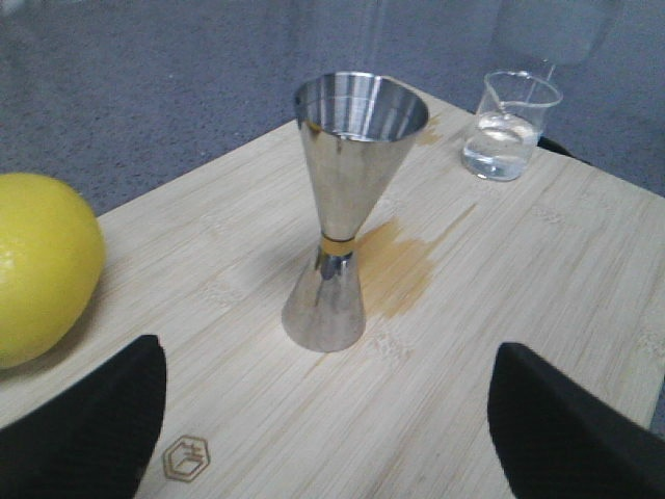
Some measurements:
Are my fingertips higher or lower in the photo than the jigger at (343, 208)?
lower
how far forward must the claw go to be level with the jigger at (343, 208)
8.1 cm
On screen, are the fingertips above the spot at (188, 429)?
yes
